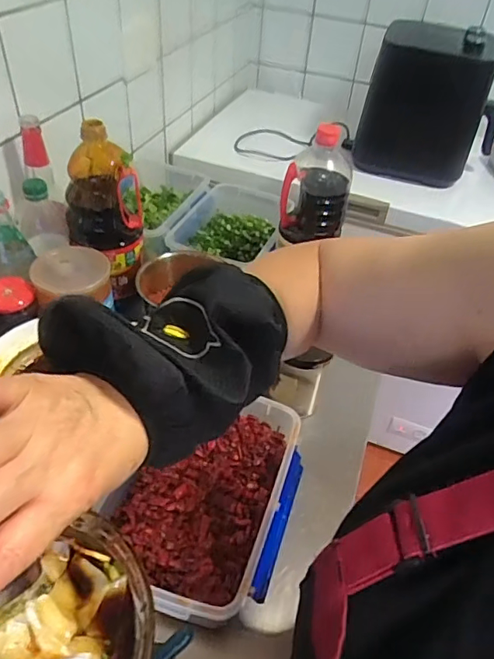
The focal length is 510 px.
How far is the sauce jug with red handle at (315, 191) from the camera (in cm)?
81.8
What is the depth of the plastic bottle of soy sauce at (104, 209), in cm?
76.9
